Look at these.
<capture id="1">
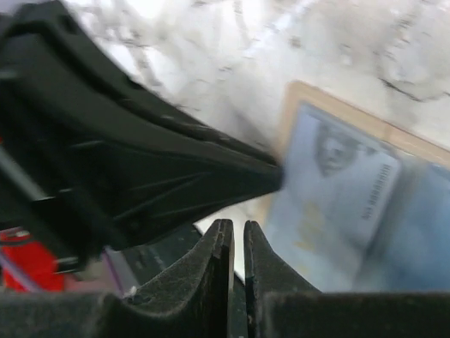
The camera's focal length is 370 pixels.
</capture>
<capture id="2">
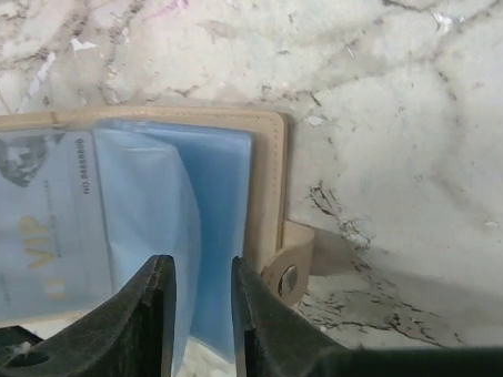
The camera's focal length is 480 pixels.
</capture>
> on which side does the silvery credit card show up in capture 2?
Left.
